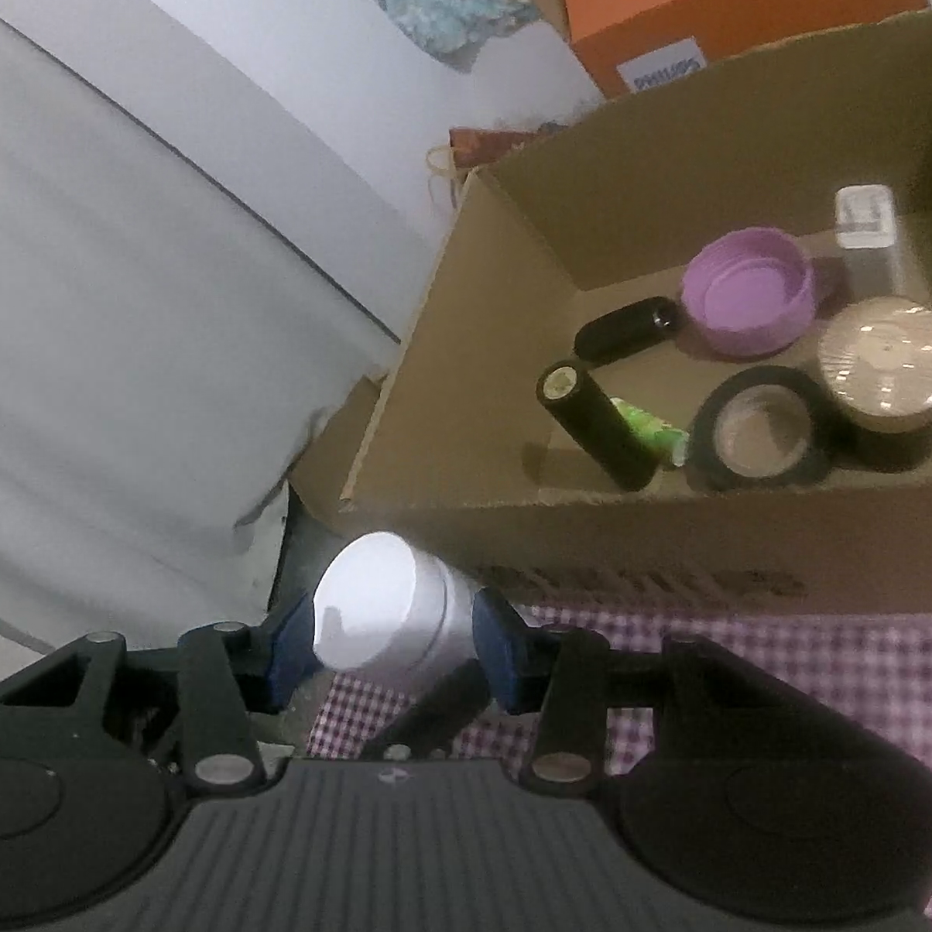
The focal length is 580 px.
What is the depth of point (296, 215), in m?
1.094
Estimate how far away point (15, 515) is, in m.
0.856
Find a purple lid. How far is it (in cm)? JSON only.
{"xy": [748, 294], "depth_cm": 24.5}
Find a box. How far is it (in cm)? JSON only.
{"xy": [631, 546], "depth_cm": 16.0}
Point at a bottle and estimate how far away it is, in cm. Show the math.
Location: (376, 608)
Endpoints: (377, 684), (418, 548)
Size in pixels = √((418 − 377)² + (684 − 548)²) = 142 px
Real size ≈ 4.7 cm
Distance from the camera = focal length × real size / size in pixels = 580 × 4.7 / 142 = 19.2 cm
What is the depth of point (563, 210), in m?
0.302
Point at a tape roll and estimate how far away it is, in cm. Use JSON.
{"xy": [758, 433], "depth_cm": 21.7}
